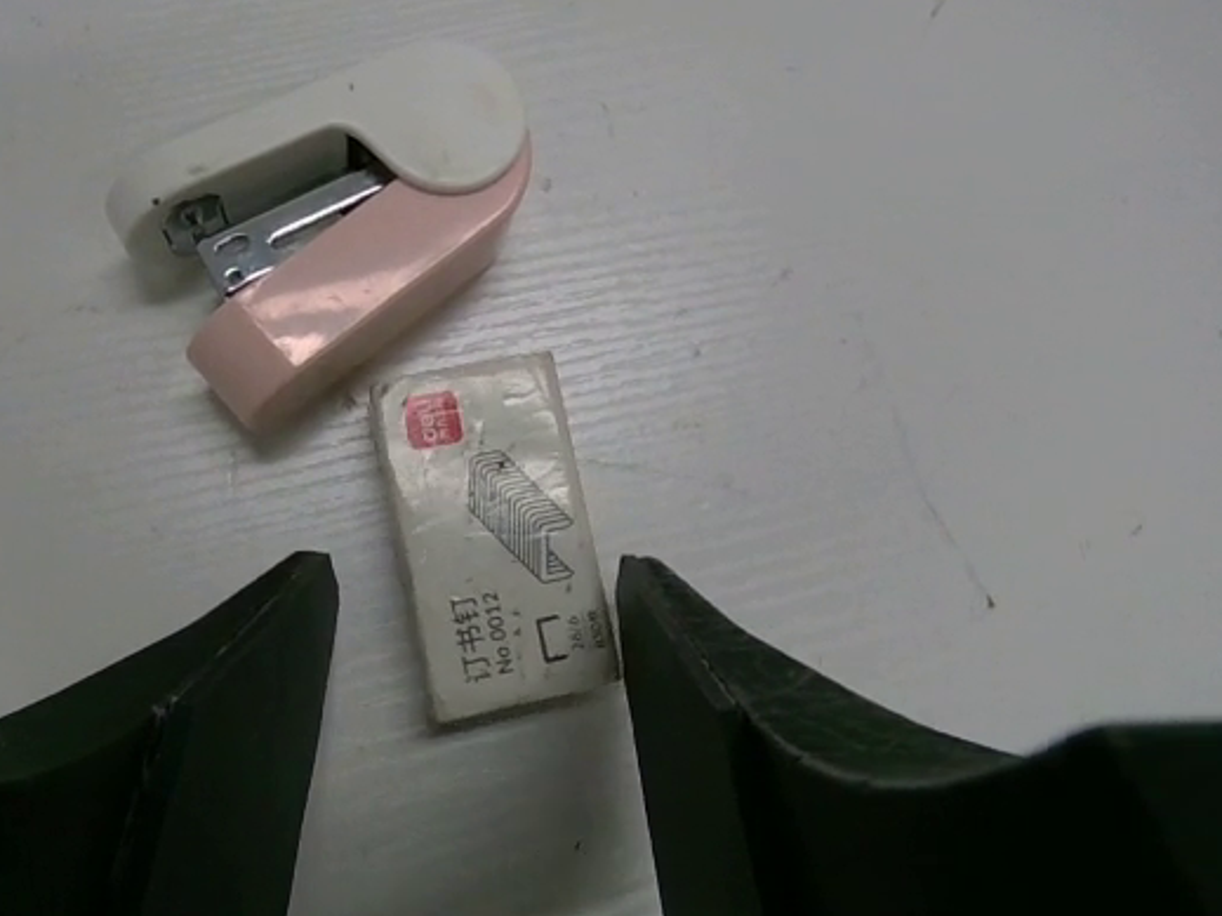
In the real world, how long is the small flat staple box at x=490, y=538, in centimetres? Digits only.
5.4
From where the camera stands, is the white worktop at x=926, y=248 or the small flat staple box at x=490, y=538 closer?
small flat staple box
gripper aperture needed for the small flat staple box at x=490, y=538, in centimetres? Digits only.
3.0
